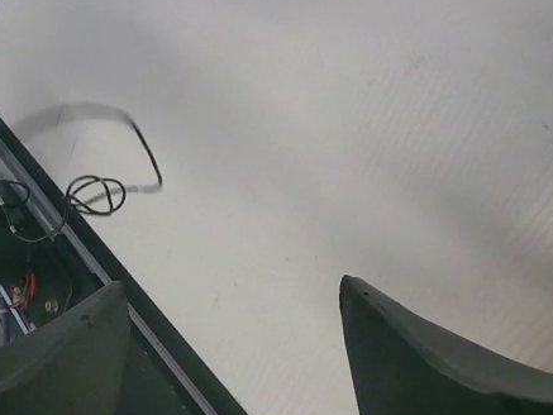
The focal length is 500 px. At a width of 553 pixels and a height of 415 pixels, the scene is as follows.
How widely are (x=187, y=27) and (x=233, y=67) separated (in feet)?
0.192

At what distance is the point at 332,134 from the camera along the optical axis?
27.8 cm

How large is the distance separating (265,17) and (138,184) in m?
0.159

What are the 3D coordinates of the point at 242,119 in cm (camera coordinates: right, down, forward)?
(-2.2, -5.6, 31.9)

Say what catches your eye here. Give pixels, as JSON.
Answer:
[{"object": "cables", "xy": [101, 190]}]

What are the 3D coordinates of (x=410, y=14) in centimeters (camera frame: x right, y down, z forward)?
(6.6, -9.5, 25.4)

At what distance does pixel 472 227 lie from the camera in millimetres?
231

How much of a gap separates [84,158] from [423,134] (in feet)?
1.008

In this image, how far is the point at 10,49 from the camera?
0.537 meters

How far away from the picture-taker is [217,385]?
0.324 m

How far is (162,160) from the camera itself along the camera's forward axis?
1.201ft

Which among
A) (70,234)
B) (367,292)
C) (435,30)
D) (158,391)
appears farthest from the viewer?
(70,234)

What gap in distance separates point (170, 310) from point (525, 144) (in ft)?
0.823

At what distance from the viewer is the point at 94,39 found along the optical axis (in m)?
0.429

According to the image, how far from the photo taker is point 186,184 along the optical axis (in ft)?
1.143

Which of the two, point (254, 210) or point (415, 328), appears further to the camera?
point (254, 210)

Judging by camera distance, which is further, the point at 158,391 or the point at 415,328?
the point at 158,391

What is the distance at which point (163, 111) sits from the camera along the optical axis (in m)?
0.367
